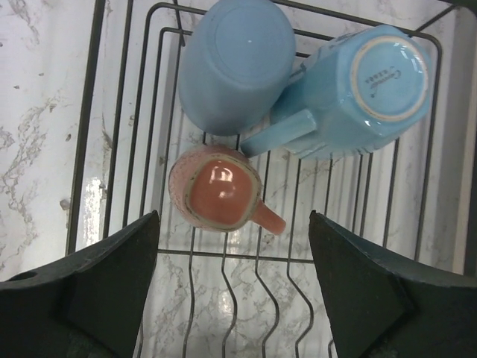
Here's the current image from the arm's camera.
If this shot were printed on clear film and looked at from the front, would the blue mug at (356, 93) appear on the left or right of the cup?
Answer: Right
Supposing the image were spun a quarter turn four times, would the blue mug lie to the right or left of the cup?
Answer: Right
